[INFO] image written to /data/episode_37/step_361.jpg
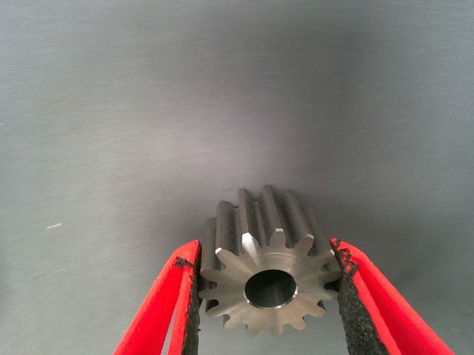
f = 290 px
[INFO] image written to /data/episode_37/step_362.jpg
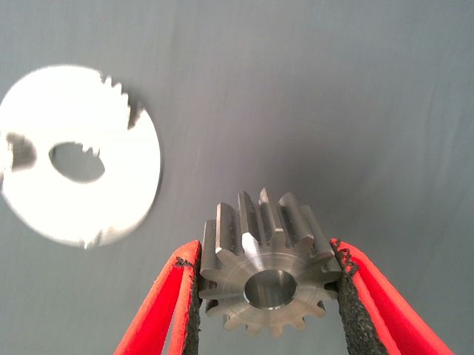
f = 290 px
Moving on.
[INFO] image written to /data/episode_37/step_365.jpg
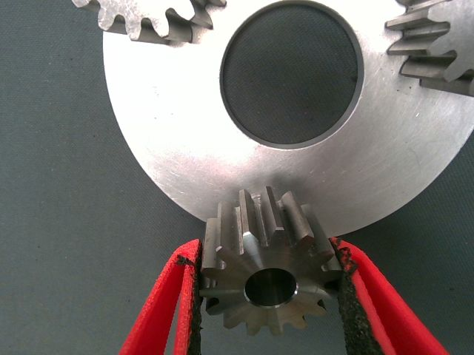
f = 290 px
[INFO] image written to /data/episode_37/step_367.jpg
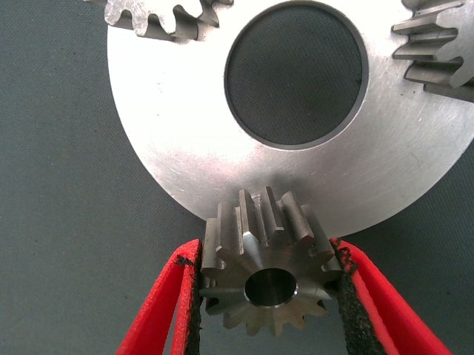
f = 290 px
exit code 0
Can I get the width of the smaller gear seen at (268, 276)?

1.5 inches

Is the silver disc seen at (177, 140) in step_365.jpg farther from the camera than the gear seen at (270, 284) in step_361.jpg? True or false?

True

